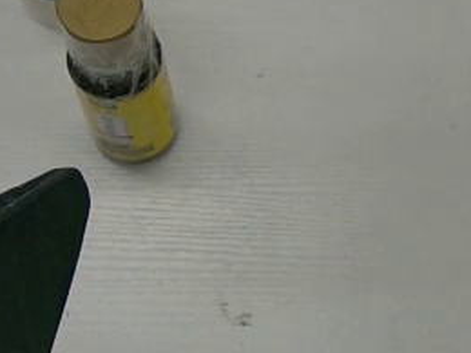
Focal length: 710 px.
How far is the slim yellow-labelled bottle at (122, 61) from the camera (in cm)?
26.0
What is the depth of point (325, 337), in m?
0.355
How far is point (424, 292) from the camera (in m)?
0.371
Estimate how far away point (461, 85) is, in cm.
41.1
